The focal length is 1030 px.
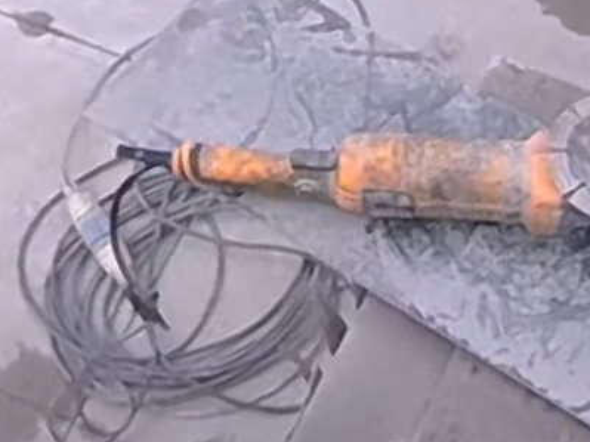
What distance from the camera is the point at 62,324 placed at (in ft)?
5.426

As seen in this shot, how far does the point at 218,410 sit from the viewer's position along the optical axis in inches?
62.00

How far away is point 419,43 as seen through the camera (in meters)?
1.842

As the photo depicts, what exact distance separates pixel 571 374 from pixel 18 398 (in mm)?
1069

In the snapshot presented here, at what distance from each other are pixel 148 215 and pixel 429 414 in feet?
3.154

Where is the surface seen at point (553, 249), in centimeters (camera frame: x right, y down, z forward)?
(21.0, 2.3, 81.7)

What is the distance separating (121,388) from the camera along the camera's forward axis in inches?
62.92

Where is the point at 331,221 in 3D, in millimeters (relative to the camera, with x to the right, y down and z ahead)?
(32, 0, 838)

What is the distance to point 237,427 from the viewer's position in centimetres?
156.4

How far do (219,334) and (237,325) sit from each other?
0.100 feet

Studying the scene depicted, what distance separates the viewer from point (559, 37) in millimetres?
1833

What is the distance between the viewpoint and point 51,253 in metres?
1.715

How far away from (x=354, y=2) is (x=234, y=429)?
2.645 ft

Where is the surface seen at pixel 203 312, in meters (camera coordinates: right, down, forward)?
(-0.139, 0.144, 1.688)

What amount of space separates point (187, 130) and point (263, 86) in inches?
3.03

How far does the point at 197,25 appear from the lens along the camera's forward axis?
941 millimetres

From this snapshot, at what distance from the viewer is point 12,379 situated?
1651 mm
